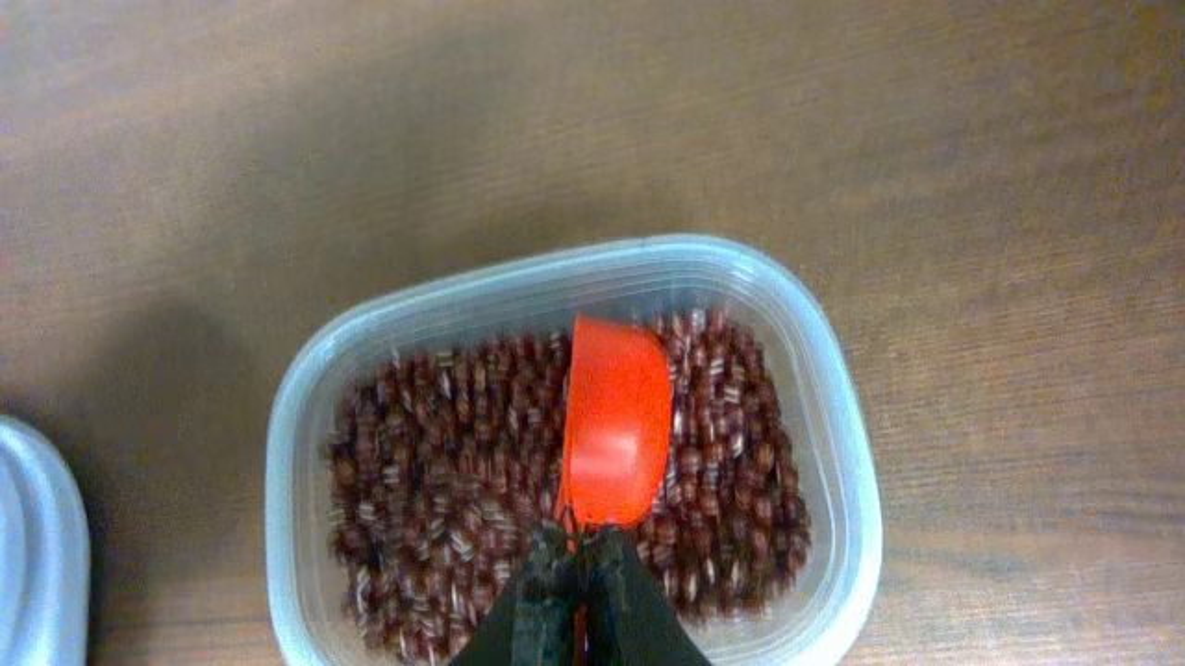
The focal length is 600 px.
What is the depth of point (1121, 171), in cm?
21.7
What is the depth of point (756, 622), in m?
0.159
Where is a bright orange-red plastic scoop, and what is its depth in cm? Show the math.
Position in the image: (619, 380)
Edges: (567, 419), (668, 428)
Size in pixels = sqrt((668 - 567)**2 + (428 - 419)**2) = 101 px
Real size ~ 2.7 cm
Depth = focal length * real size / size in pixels = 600 * 2.7 / 101 = 16.0 cm
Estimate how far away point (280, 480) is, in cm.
17.1
